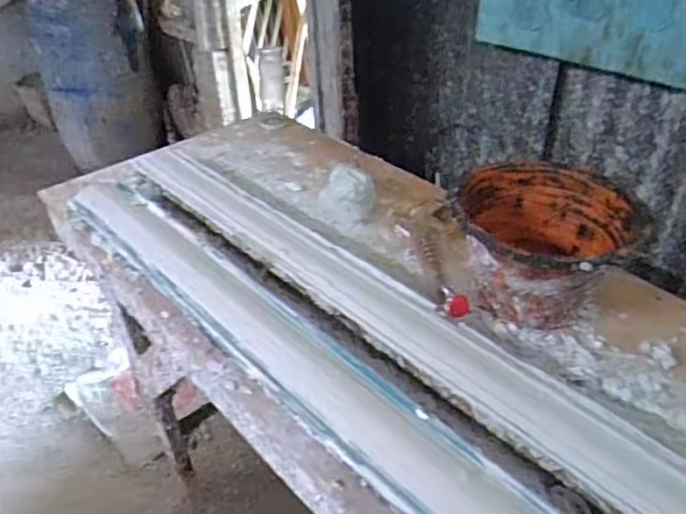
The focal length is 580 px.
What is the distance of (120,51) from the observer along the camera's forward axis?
2.579 meters

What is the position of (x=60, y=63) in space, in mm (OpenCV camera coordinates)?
(-1249, -854, 2504)

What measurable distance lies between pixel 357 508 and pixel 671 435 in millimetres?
385

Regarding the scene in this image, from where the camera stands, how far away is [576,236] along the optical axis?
0.899m

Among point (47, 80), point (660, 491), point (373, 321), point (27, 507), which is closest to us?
point (660, 491)

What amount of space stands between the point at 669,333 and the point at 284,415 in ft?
1.813

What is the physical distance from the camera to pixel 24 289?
2.208m

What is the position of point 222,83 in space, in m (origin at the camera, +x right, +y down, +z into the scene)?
(-0.496, -0.710, 2.355)

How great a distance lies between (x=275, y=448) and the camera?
28.44 inches

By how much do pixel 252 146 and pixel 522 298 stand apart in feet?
2.457

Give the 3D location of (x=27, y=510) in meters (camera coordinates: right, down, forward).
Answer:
(-0.810, 0.650, 1.457)

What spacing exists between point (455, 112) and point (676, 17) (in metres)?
0.652

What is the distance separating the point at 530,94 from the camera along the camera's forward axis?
1.471m

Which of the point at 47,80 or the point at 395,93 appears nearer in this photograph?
the point at 395,93

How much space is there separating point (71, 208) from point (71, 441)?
35.90 inches

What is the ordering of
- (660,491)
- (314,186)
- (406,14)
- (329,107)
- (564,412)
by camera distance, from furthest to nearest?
(329,107) > (406,14) > (314,186) > (564,412) > (660,491)

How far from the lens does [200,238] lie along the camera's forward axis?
0.944 meters

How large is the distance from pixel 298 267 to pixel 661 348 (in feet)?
1.691

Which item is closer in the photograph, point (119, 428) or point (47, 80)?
point (119, 428)

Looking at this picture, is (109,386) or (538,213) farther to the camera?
(109,386)

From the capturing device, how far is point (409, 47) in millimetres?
1705

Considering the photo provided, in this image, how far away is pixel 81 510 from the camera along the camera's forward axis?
1473 millimetres

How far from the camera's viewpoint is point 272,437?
72.1 centimetres
